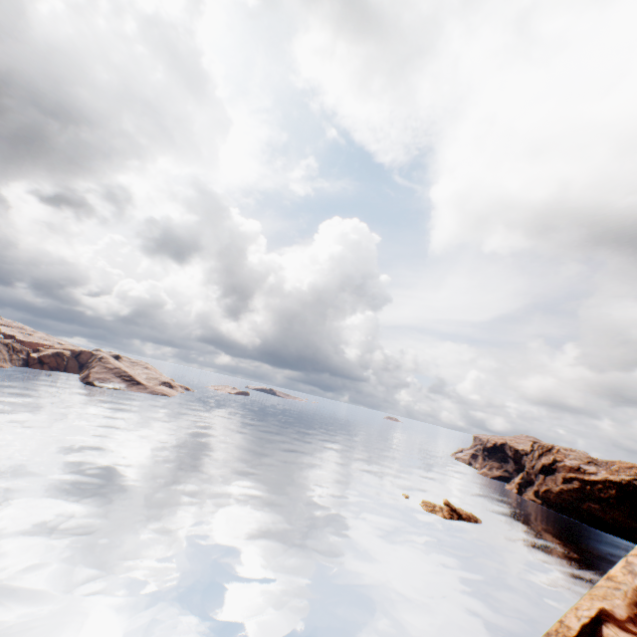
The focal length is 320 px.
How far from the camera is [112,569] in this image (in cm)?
2431

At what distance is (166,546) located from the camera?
94.1 ft

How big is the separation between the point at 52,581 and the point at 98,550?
4.30 meters

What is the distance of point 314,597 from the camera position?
2639 centimetres

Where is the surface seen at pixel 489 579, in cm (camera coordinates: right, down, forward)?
(1941, 2971, 3622)

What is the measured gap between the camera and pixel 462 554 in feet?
135

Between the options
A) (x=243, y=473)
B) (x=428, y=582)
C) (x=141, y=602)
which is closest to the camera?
(x=141, y=602)

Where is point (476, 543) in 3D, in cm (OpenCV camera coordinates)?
(2268, 3240, 4578)

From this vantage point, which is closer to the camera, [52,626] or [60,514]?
[52,626]

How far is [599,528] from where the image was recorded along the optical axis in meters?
69.1

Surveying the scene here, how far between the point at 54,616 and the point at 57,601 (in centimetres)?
129

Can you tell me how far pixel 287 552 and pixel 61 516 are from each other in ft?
70.9

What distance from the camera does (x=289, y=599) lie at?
83.6 ft

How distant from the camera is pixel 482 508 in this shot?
65.6m

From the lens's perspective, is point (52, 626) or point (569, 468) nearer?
point (52, 626)

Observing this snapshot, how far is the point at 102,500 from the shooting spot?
112 ft

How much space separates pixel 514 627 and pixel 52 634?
35627 mm

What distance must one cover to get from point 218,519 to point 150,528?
24.0ft

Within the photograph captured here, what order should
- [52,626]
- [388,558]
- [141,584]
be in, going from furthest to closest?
1. [388,558]
2. [141,584]
3. [52,626]

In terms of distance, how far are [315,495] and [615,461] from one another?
70725 millimetres

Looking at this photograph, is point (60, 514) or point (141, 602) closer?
point (141, 602)

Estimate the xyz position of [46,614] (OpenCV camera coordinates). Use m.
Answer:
(-16.52, 17.97, 19.33)

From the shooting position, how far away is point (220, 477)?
49000 millimetres
